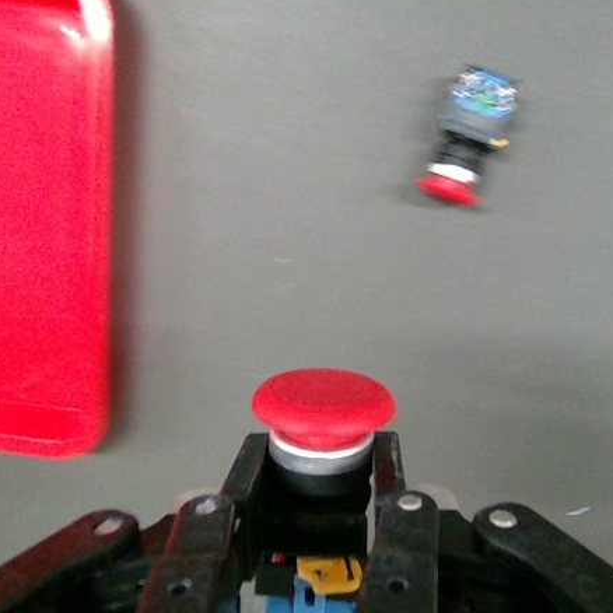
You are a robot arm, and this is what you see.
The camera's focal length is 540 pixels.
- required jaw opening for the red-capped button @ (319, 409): 38 millimeters
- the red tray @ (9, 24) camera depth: 356 millimeters
